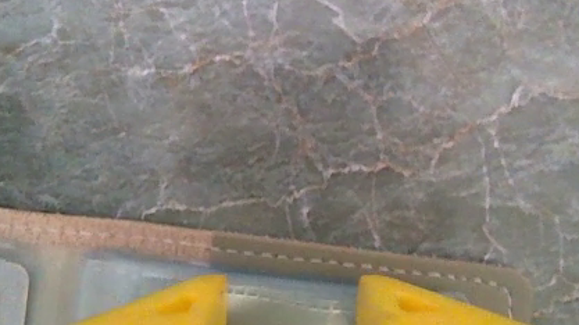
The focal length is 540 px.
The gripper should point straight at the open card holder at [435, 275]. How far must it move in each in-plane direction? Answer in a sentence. Aligning the claw with the open card holder at [435, 275] in the gripper frame takes 25 mm to the right and 0 mm up.
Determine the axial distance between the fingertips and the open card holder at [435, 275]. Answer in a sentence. Along where the gripper points, the separation between its tips and the open card holder at [435, 275] is 6 mm.
